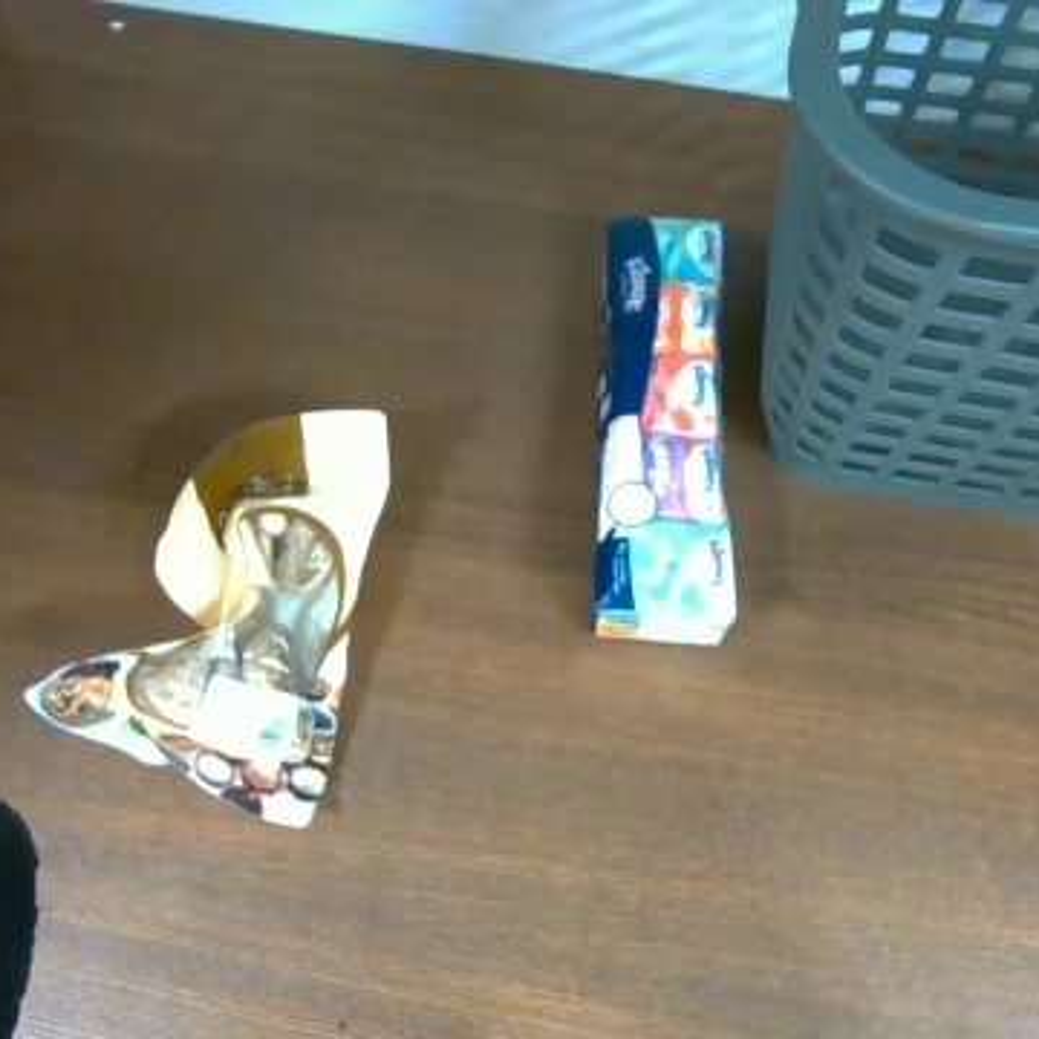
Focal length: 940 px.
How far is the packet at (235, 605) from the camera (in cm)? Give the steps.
Physical size ≈ 19.3 cm
Edges: (165, 762), (323, 412)
Apparent size = sqrt((323 - 165)^2 + (762 - 412)^2) = 384 px
Distance from the camera = focal length * physical size / apparent size = 940 * 19.3 / 384 = 47.2 cm
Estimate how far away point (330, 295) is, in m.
0.622
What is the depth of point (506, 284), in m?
0.634
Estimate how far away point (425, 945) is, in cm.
45.7
